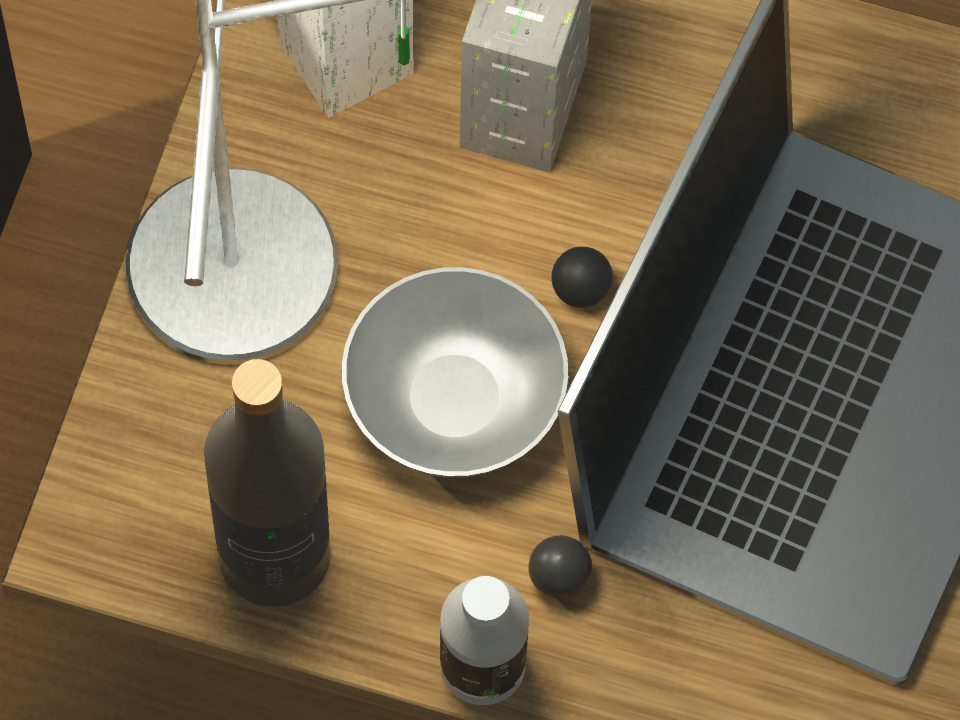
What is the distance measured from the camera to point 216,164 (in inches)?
99.13

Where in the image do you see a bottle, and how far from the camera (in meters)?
[268,491], 2.402 meters

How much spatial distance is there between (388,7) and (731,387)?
351 millimetres

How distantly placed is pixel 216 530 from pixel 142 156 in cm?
103.0

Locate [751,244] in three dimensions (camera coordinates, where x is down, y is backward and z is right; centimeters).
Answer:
(-8.1, -268.0, 19.0)

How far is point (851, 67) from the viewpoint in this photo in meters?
2.749

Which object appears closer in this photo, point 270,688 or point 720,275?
point 720,275

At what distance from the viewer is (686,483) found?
8.558ft

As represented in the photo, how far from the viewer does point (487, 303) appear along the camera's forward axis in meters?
2.645

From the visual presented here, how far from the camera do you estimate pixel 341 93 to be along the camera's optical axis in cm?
270.4

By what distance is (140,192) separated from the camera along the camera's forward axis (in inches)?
136.84

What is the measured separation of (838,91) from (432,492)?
1.385 ft

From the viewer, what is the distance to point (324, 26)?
8.531ft

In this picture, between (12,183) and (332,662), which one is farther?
(12,183)

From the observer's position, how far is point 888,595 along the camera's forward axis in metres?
2.580

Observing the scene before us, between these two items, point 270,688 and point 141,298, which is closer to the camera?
point 141,298

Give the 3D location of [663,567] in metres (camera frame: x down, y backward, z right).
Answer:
(0.140, -2.586, 0.124)

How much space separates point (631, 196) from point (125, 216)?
87.1 centimetres
